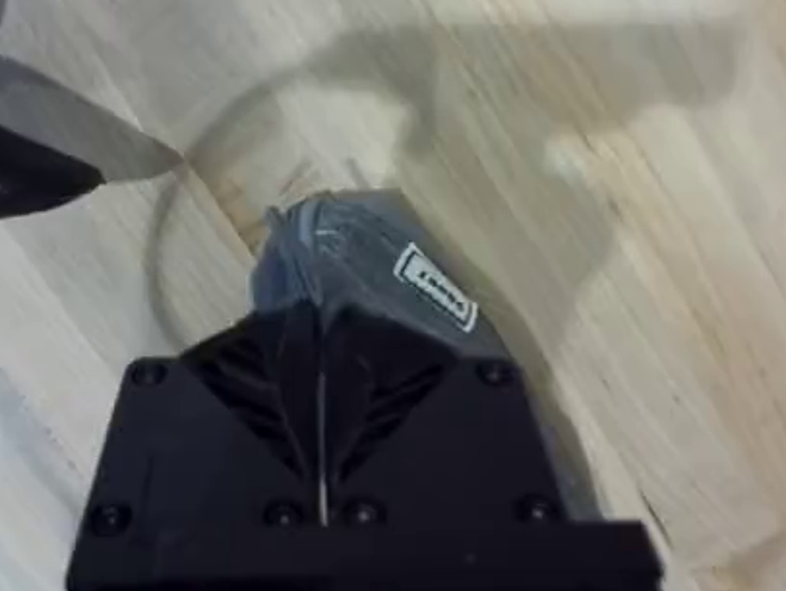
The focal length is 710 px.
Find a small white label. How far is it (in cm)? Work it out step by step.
Pixel: (417, 272)
Endpoints: (401, 256), (473, 326)
Span in pixels = √((473 − 401)² + (326 − 256)²) = 100 px
Physical span ≈ 3.4 cm
Distance from the camera = focal length × physical span ÷ span in pixels = 710 × 3.4 ÷ 100 = 24.1 cm
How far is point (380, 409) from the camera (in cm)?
16.1
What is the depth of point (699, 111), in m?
0.282
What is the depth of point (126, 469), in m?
0.140
